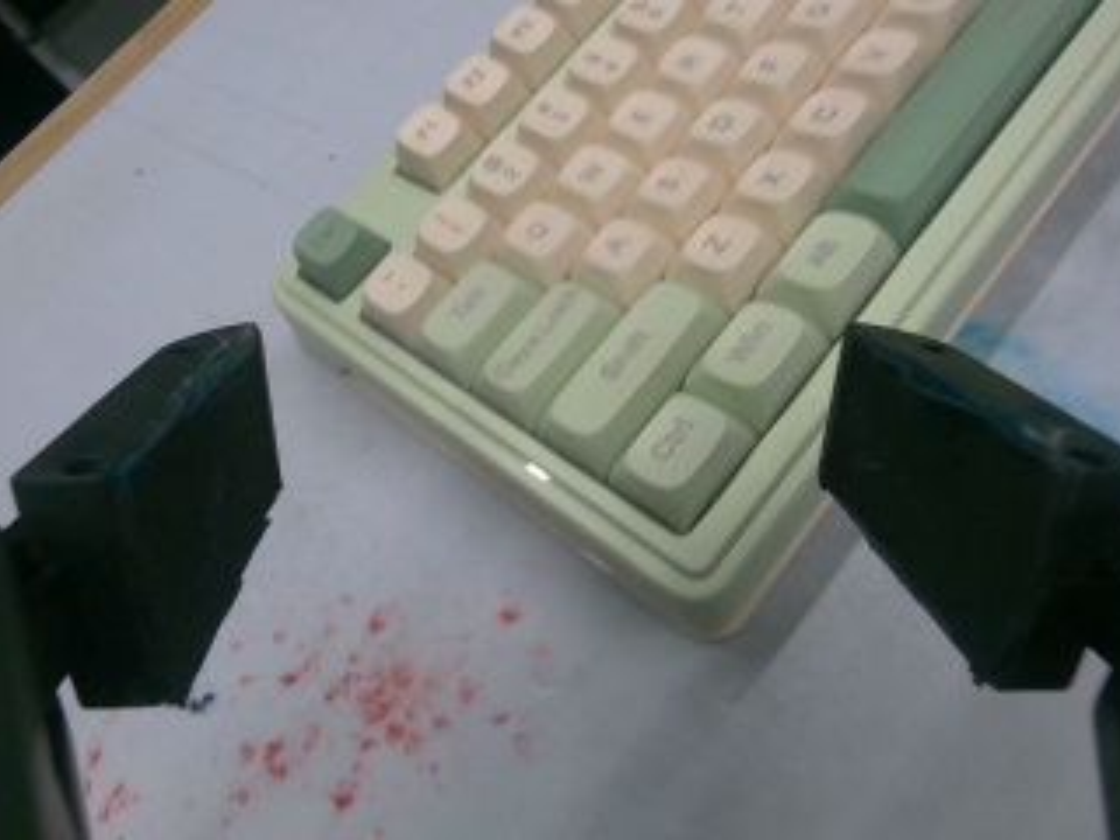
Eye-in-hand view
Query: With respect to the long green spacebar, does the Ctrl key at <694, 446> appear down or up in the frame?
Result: down
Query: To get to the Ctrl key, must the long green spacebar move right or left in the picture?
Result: left
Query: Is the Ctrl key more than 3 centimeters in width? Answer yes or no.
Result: no
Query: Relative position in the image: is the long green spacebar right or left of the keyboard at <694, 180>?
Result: right
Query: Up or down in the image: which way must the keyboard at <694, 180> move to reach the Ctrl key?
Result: down
